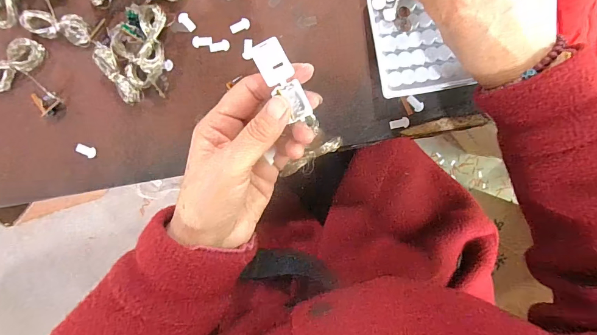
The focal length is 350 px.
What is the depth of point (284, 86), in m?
0.226
